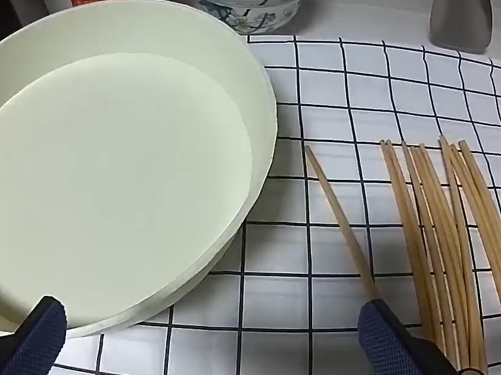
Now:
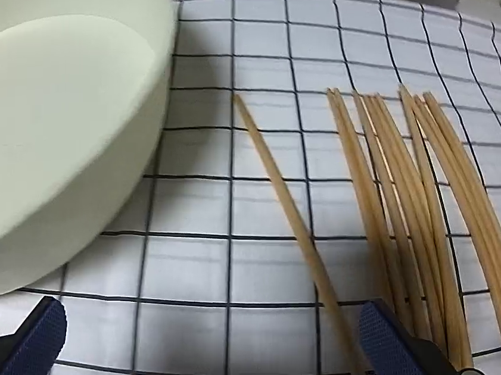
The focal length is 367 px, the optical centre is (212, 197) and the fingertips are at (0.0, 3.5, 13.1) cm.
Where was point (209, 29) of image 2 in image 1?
[277, 76]
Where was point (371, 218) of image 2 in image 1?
[416, 257]
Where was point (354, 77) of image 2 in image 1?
[402, 127]
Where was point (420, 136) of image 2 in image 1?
[455, 183]
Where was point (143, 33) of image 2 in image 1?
[222, 83]
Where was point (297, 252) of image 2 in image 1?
[361, 287]
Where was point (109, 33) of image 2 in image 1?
[186, 77]
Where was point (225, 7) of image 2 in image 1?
[289, 54]
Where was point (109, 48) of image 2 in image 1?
[184, 92]
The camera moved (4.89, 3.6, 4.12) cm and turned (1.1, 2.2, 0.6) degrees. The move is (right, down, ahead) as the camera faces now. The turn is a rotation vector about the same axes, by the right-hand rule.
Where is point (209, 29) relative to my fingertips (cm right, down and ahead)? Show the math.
In image 1: (277, 76)
Lens distortion: too large to triangulate
Estimated depth ≈ 28.8 cm
Right of the camera ≈ -0.3 cm
Down from the camera ≈ -14.3 cm
Offset = (right, down, depth) - fingertips = (-0.3, -14.3, 28.8) - (0.0, 3.5, 13.1) = (-0.3, -17.8, 15.7) cm
Between the fingers? no
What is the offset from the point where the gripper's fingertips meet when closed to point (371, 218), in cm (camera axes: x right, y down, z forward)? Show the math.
In image 1: (416, 257)
Lens distortion: too large to triangulate
Estimated depth ≈ 20.5 cm
Right of the camera ≈ 9.5 cm
Down from the camera ≈ 1.2 cm
Offset = (right, down, depth) - fingertips = (9.5, 1.2, 20.5) - (0.0, 3.5, 13.1) = (9.5, -2.3, 7.4) cm
Between the fingers? no
